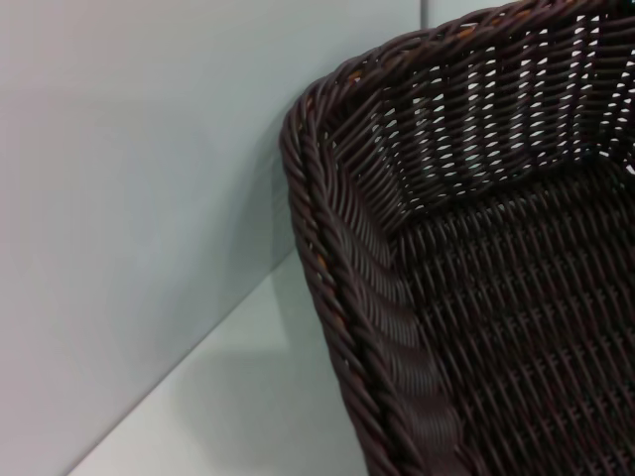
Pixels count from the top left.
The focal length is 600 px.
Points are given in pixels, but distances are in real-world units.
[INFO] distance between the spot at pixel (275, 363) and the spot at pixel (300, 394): 24 mm
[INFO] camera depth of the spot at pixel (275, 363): 369 mm
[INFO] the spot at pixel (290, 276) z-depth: 382 mm
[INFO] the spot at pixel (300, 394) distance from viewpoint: 367 mm
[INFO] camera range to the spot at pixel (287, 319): 377 mm
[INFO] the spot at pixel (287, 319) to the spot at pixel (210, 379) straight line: 58 mm
